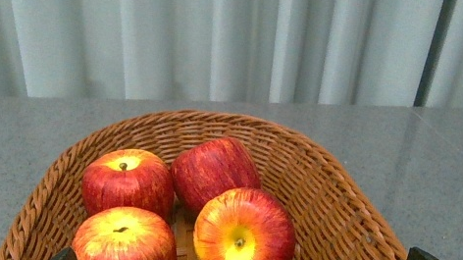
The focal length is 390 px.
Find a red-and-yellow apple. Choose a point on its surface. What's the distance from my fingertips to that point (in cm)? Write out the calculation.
Where the fingertips would meet: pixel (234, 254), depth ≈ 10.2 cm
Red-and-yellow apple: pixel (125, 178), depth ≈ 28.8 cm
Ahead = object depth − fingertip depth = 28.8 − 10.2 = 18.6 cm
Right of the fingertips ≈ -6.4 cm
Down from the fingertips ≈ -1.7 cm
Distance = √(ahead² + right² + down²) = √(18.6² + (-6.4)² + (-1.7)²) = 19.7 cm
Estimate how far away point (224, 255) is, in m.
0.247
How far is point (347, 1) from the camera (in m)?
0.570
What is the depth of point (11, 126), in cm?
54.6
